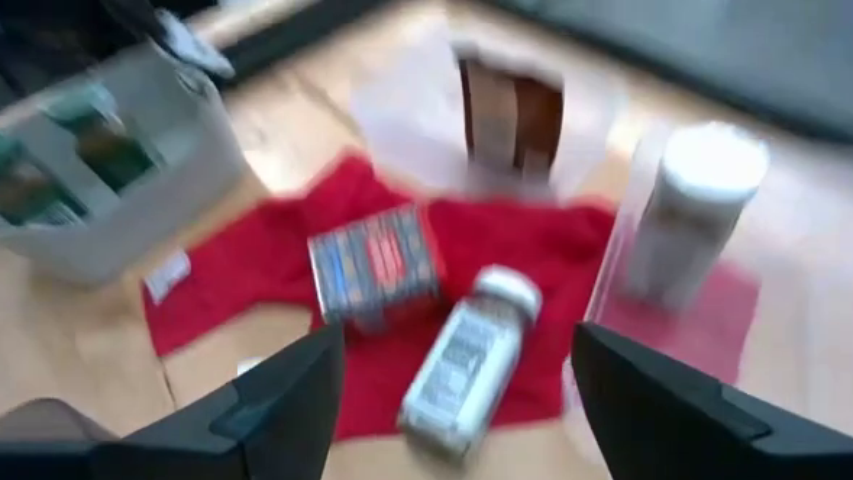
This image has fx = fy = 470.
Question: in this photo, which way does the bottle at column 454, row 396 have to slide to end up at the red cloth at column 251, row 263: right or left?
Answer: left

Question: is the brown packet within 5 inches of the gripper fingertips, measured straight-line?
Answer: nope

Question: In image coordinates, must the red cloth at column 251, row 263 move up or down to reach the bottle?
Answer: down

